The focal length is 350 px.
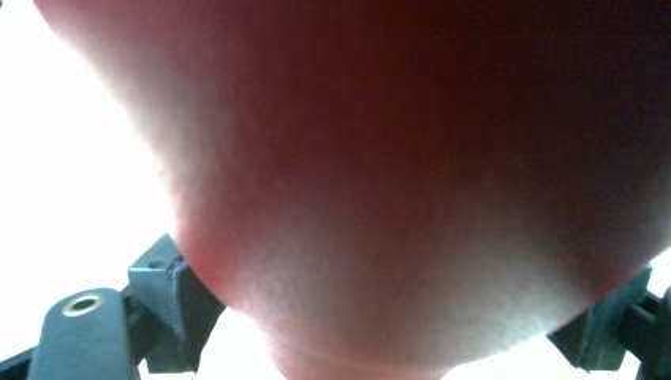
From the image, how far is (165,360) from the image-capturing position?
0.234ft

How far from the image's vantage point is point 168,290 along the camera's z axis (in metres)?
0.066

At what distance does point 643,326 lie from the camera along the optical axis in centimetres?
6.3

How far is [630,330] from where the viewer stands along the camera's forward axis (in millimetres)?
65

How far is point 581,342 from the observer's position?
70mm

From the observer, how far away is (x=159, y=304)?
0.221 feet

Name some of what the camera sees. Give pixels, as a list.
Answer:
- red cup [396, 182]
